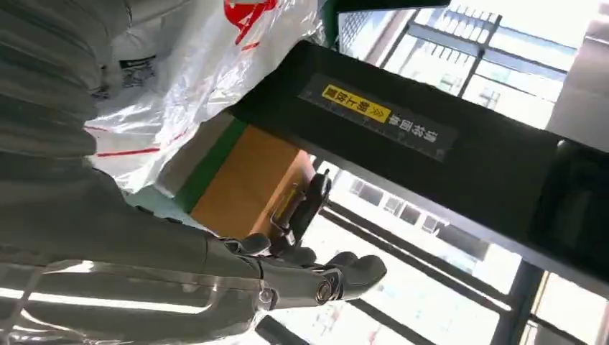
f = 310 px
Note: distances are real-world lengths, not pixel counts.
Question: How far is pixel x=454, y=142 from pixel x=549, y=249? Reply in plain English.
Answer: Estimated: 147 millimeters.

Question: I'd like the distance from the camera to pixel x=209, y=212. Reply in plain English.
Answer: It's about 530 millimeters away.

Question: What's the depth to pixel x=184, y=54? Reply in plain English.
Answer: Its depth is about 227 millimeters.

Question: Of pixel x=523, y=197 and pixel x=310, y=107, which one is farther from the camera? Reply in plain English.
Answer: Pixel x=310, y=107 is the farther one.

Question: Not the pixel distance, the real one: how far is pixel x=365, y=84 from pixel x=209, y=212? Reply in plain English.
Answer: That's roughly 327 millimeters.

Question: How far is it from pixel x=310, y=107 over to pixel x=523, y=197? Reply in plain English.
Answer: My estimate is 271 millimeters.

